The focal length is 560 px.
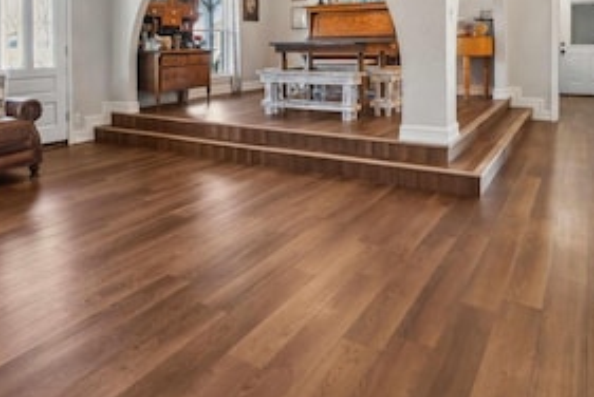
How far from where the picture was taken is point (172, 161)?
17.6ft

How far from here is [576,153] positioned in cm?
562

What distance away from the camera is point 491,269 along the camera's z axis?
284 centimetres

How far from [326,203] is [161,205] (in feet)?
3.74

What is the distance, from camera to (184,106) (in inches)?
290

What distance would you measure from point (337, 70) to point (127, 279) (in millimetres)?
4341

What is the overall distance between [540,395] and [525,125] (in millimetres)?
5927

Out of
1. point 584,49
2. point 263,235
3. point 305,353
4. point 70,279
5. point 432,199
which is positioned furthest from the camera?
point 584,49

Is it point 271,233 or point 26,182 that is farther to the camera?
point 26,182

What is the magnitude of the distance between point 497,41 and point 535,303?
5768 millimetres

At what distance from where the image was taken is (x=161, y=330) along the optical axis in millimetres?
2155

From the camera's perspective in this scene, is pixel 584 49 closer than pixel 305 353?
No

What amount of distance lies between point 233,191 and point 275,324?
214cm

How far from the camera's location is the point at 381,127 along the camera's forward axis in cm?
536

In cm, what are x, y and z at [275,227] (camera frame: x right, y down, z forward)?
(-15, 16, 343)

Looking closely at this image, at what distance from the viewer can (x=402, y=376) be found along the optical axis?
1.92m

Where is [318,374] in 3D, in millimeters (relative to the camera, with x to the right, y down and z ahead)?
(55, 560, 1908)

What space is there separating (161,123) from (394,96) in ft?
8.97

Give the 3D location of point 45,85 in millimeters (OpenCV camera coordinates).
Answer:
(-2810, -1265, 5915)

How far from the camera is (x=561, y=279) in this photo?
2.72 m

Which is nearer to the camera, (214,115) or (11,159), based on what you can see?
(11,159)

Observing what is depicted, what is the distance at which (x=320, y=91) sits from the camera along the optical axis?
6969 millimetres

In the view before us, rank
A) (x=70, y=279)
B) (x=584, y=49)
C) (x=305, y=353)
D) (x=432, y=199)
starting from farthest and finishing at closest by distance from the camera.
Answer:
(x=584, y=49) > (x=432, y=199) > (x=70, y=279) > (x=305, y=353)
